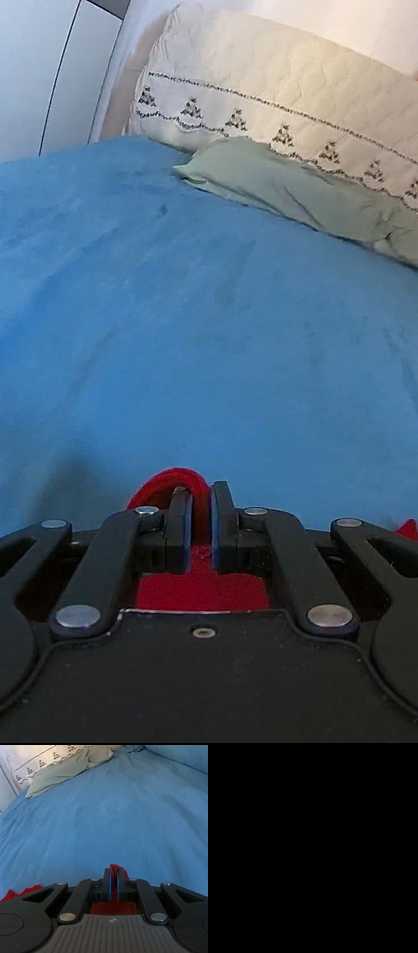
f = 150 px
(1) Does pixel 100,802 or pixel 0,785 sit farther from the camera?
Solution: pixel 0,785
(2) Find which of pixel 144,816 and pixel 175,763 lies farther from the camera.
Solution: pixel 175,763
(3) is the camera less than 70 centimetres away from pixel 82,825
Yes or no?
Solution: yes
